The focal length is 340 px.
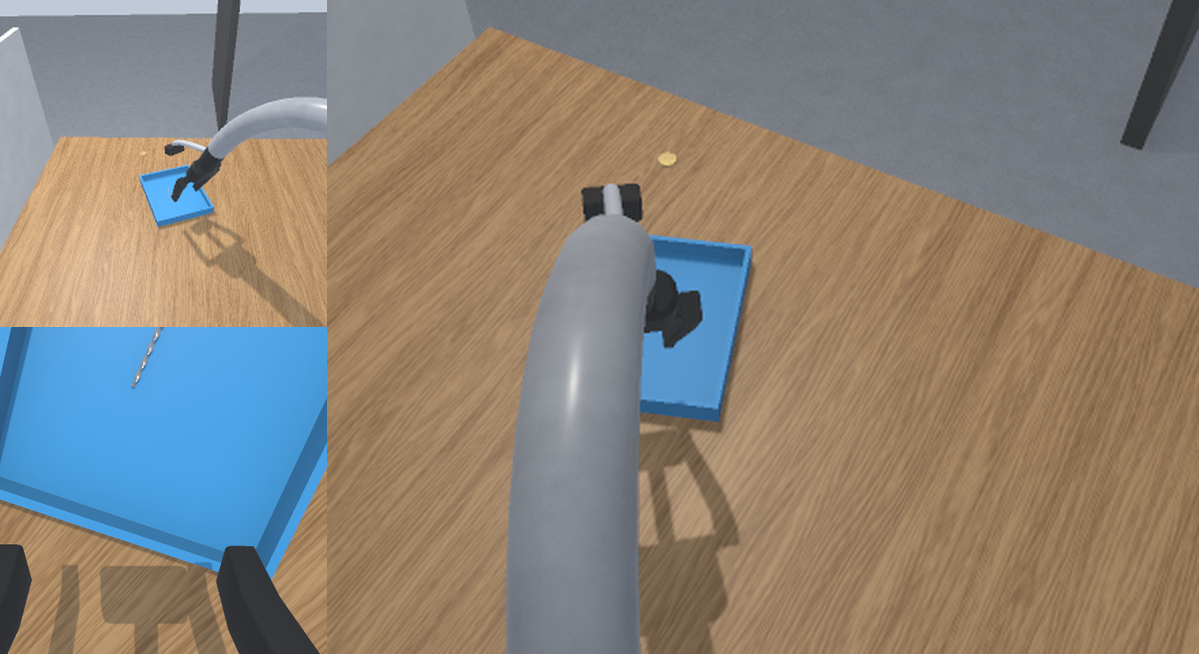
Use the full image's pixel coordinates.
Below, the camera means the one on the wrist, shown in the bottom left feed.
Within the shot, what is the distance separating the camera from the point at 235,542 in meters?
0.210

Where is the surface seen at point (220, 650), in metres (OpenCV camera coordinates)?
(0.037, 0.105, 0.230)

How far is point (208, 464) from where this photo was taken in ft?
0.648

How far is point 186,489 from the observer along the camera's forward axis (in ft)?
0.656

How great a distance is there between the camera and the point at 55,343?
0.580ft

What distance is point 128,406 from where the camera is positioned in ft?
0.614

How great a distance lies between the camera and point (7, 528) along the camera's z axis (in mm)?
202

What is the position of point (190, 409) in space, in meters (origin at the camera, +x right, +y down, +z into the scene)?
(0.014, -0.044, 0.190)

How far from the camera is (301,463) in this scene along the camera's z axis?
0.194m

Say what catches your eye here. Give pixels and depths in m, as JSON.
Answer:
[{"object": "tray", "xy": [192, 411], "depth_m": 0.190}]

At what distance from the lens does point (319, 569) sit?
8.67 inches
